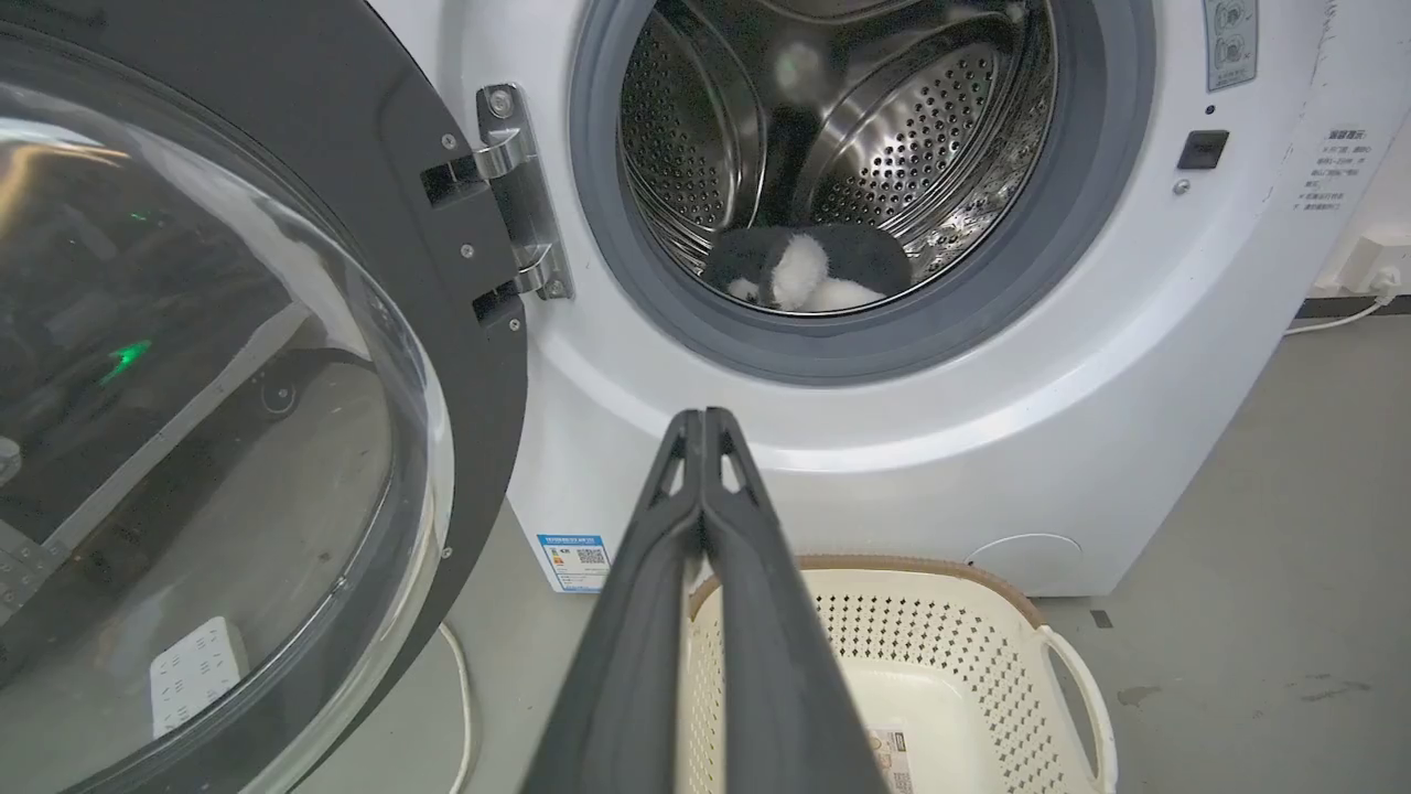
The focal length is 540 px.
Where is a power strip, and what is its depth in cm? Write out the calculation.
Pixel: (198, 668)
Opposite edges: (152, 702), (240, 640)
Size in pixels = √((240 - 152)² + (702 - 640)²) = 108 px
Physical size ≈ 5.8 cm
Distance from the camera = focal length × physical size / size in pixels = 540 × 5.8 / 108 = 29.0 cm
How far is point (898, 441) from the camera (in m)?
0.489
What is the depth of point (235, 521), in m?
0.306
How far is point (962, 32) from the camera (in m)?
0.550
